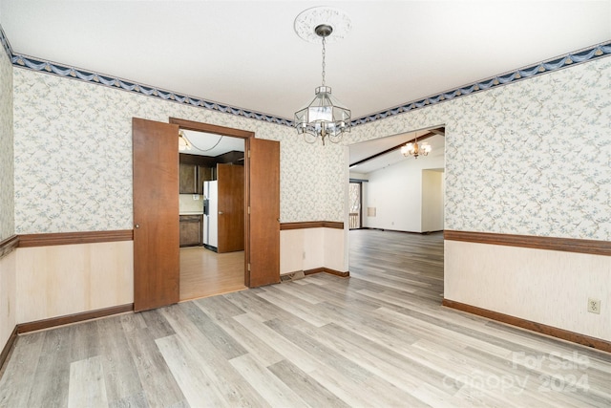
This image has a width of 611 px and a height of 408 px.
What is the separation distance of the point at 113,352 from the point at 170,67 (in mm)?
2675

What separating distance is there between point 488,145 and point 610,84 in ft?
3.20

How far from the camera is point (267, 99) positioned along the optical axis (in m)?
3.68

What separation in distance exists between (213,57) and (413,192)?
31.4 feet

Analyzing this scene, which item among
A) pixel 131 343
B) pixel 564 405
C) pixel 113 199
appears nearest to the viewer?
pixel 564 405

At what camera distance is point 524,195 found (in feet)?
9.18

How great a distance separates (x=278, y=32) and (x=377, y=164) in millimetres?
9692

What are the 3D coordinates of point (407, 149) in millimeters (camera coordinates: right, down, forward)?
(2898, -1551, 7875)

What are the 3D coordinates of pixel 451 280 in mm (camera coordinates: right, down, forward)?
(1757, 922, 3334)

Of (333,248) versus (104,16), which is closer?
(104,16)

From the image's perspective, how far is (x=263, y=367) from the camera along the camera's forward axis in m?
2.09

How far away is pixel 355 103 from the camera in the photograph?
3.82 m

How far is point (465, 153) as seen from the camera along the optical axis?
10.5 ft

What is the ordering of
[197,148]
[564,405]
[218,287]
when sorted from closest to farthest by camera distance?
[564,405]
[218,287]
[197,148]

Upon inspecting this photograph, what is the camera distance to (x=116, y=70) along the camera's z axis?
286cm

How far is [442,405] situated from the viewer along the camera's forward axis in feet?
5.52

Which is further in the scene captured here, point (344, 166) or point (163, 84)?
point (344, 166)

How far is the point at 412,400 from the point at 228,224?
5.66m

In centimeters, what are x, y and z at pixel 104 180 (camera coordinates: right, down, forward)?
(-219, -26, 301)

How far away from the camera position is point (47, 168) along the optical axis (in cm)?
272

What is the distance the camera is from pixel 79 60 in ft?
8.79

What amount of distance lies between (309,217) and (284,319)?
2.11 metres

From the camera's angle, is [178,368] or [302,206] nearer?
[178,368]
